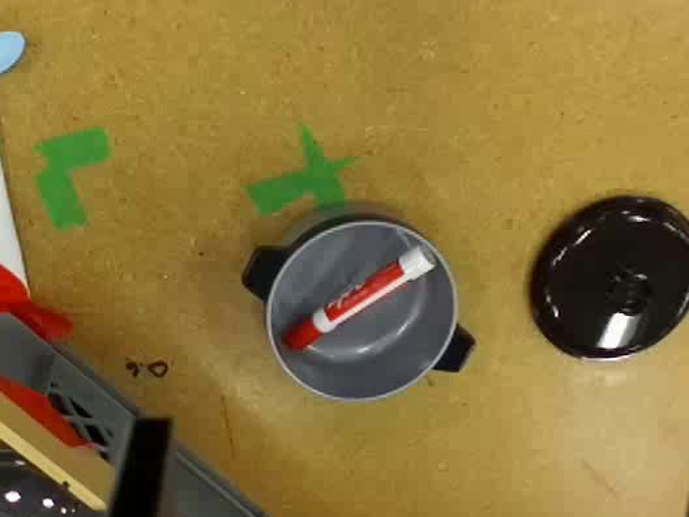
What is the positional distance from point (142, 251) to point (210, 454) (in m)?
0.169

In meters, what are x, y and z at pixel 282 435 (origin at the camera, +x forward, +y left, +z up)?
(0.714, 0.047, -0.134)

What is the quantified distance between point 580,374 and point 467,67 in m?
0.246

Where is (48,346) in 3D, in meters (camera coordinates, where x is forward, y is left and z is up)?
(0.648, 0.206, -0.061)

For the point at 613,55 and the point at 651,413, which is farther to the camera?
the point at 651,413

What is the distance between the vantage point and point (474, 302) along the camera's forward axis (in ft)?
2.275

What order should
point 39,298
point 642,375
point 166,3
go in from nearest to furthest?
point 166,3 < point 39,298 < point 642,375

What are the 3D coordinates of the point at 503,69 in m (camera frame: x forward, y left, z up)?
(0.641, -0.101, 0.120)

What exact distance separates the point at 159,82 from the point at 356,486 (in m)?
0.341

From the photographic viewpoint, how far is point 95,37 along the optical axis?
1.963ft

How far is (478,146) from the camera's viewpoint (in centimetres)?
65.5

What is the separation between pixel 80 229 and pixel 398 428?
279mm

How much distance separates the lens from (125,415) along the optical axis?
26.27 inches

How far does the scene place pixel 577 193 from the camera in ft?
2.217

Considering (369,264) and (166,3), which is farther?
(369,264)

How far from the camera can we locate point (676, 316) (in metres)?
0.696

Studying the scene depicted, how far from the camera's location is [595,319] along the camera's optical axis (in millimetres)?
692

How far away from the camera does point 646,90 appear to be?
0.659m

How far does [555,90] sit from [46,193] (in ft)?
1.120

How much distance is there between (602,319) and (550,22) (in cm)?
20.7

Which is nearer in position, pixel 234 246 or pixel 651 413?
pixel 234 246

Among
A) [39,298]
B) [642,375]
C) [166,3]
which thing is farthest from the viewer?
[642,375]

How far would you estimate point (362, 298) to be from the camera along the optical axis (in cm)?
63.9
